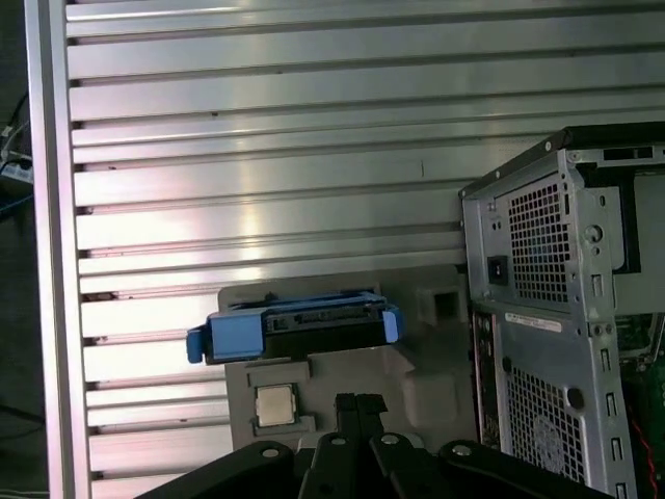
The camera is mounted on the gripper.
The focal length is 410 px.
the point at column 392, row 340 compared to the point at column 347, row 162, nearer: point at column 392, row 340
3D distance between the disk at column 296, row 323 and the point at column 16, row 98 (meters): 1.450
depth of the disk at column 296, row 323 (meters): 0.222
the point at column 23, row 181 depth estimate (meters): 1.187
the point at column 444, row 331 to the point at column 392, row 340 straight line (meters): 0.177
